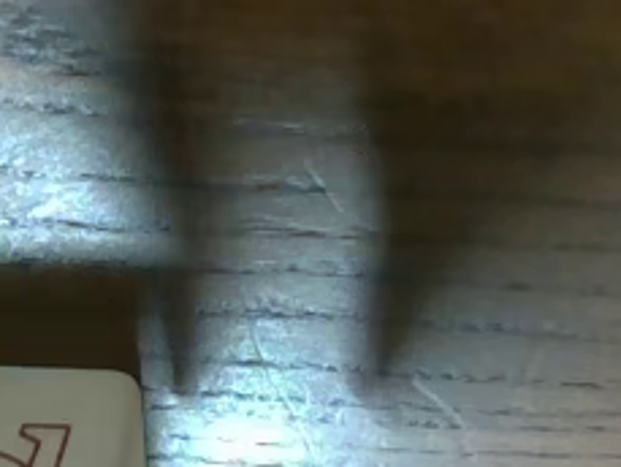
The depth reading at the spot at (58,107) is 9.0 centimetres.
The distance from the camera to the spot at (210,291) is 10.0 centimetres.
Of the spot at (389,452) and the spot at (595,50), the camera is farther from the spot at (389,452).
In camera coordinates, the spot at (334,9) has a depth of 8.7 centimetres.
